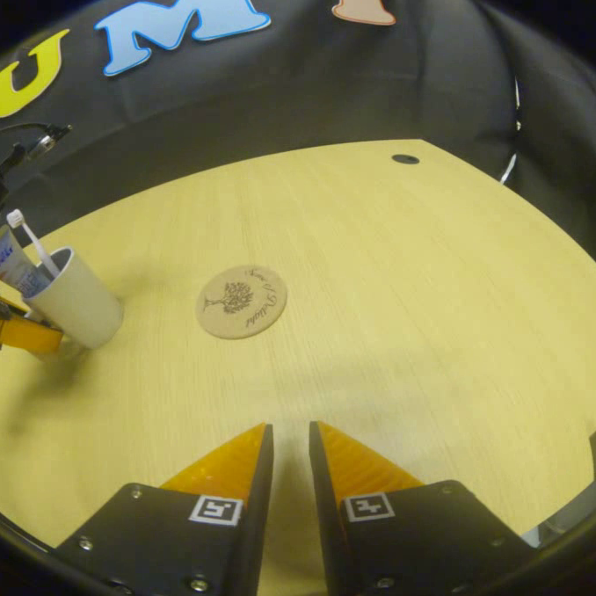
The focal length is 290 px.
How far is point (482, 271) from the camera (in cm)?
24.7
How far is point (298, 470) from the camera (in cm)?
17.4
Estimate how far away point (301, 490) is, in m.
0.17
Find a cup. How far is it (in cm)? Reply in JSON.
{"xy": [76, 304], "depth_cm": 22.3}
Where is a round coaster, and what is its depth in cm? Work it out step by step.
Location: (241, 301)
Endpoints: (196, 317), (285, 287)
Size in pixels = sqrt((285 - 196)^2 + (317 - 287)^2) = 94 px
Actual size ≈ 9.2 cm
Depth = focal length * actual size / size in pixels = 290 * 9.2 / 94 = 28.4 cm
